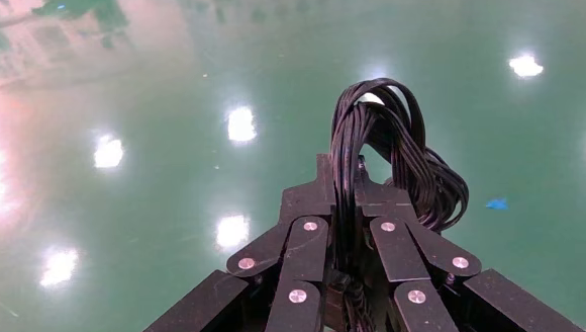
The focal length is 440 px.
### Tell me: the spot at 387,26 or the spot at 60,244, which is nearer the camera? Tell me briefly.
Closer: the spot at 60,244

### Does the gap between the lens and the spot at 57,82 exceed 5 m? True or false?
false

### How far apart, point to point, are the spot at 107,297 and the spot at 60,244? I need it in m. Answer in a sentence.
It comes to 0.43 m.

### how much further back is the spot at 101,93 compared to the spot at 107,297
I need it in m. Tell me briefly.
About 1.23 m further away.

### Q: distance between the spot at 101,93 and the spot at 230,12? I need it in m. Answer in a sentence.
They're about 1.25 m apart.

